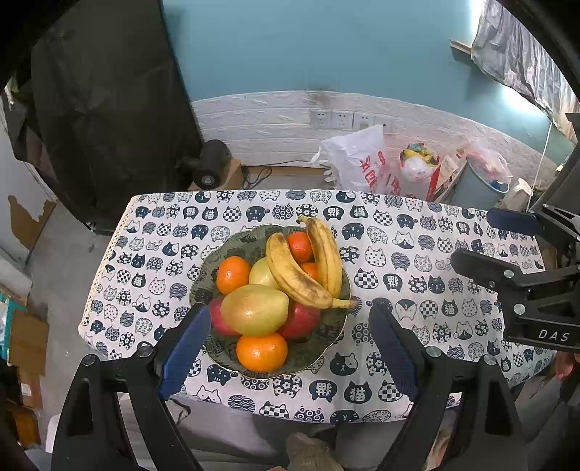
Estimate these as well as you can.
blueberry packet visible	false
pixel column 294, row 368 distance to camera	24 centimetres
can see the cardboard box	true
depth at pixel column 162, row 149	66 centimetres
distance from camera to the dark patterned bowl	31 centimetres
